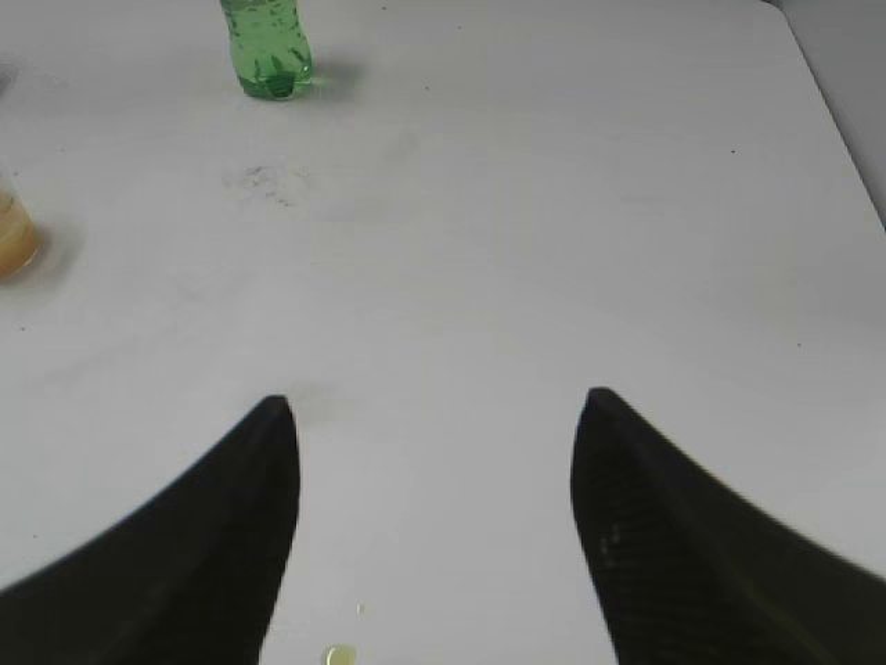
The forward offset of the cup from the gripper's fingertips along the gripper's pointing direction is 12 inches.
The lateral offset of the cup from the gripper fingertips is 10 inches to the left.
